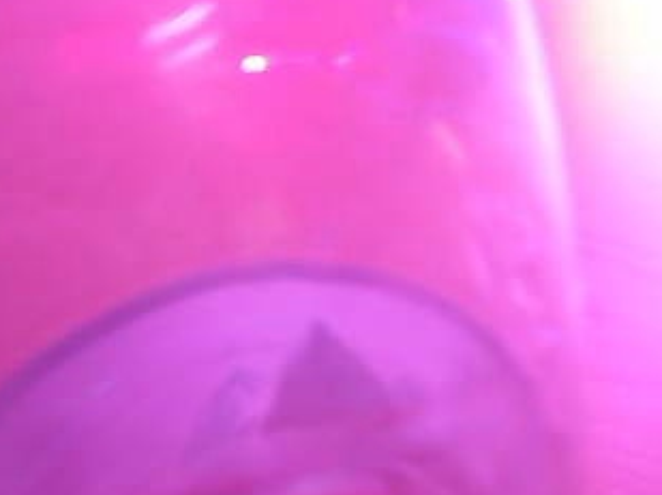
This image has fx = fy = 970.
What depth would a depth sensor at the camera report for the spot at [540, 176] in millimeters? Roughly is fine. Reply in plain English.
Close to 358 millimetres.

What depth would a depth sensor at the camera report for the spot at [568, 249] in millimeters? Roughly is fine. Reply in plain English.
Close to 315 millimetres.

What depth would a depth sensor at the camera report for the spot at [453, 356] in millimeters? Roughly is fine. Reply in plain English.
Close to 288 millimetres.

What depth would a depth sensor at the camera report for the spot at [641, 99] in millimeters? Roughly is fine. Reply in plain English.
Close to 388 millimetres.

